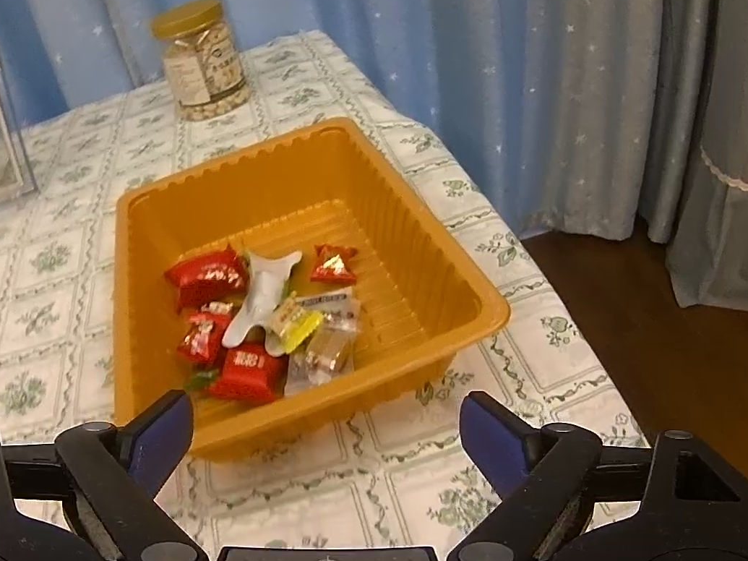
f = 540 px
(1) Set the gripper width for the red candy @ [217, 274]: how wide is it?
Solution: 3.5 centimeters.
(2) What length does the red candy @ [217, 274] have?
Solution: 5.2 centimeters.
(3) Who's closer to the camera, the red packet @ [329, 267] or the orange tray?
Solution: The red packet.
